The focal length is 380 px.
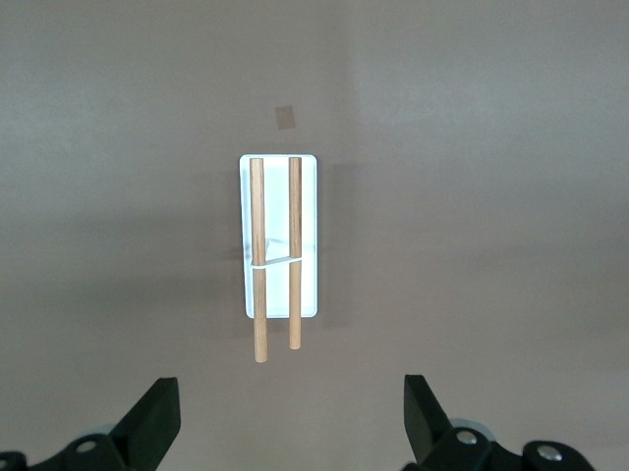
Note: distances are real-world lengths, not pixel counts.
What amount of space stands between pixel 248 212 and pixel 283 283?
113mm

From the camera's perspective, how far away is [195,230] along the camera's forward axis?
1.781 feet

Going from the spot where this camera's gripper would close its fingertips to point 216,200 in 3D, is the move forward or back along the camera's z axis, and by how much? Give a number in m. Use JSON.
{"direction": "forward", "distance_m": 0.371}

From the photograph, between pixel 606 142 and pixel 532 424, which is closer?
pixel 606 142

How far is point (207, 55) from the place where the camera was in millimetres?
494

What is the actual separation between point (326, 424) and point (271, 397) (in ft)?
0.343

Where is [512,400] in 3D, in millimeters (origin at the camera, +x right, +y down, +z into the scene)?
(332, 275, 642)

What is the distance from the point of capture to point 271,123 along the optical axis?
1.698 ft

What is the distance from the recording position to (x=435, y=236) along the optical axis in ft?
1.866

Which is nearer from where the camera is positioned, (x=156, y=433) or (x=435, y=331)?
(x=156, y=433)

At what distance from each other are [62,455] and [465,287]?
57.3 centimetres

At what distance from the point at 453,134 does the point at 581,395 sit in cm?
50.5

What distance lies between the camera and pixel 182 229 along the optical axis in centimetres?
54.1

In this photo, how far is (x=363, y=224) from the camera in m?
0.557

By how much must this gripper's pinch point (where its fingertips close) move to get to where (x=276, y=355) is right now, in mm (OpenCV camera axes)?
(-54, 120, 431)

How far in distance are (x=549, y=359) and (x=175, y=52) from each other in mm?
737

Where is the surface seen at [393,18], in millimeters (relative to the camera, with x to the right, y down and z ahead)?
(100, -293, 499)

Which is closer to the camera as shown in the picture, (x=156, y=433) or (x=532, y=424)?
(x=156, y=433)

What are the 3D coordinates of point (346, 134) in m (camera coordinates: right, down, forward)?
(0.040, -0.145, 0.528)

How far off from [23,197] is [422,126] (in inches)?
22.03

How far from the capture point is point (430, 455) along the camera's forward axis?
0.332 ft

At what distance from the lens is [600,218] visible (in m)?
0.579

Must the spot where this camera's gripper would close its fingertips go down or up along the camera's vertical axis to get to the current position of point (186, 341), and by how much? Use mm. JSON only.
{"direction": "down", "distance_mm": 94}

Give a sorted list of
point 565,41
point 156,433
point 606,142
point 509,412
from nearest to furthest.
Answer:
point 156,433 < point 565,41 < point 606,142 < point 509,412

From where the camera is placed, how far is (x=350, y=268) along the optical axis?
0.571 m

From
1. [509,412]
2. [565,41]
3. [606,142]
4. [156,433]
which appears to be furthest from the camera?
[509,412]

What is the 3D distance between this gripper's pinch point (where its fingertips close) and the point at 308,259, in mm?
392
